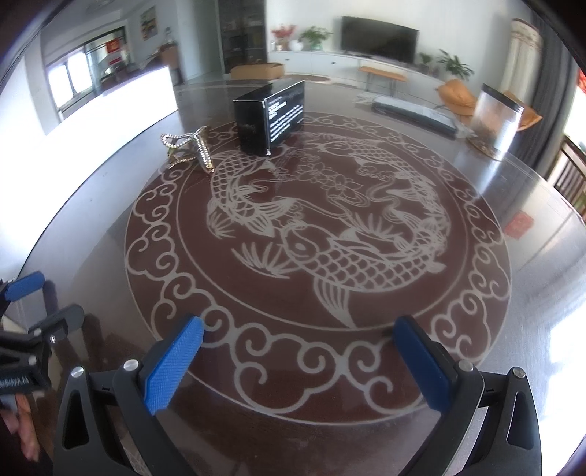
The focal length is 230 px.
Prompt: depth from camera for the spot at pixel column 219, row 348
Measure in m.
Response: Approximately 0.107 m.

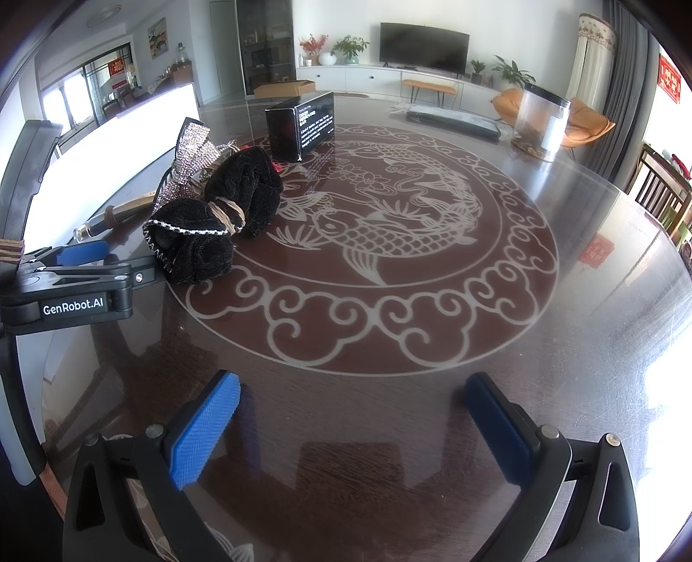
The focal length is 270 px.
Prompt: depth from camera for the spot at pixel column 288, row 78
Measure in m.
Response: Approximately 2.244 m.

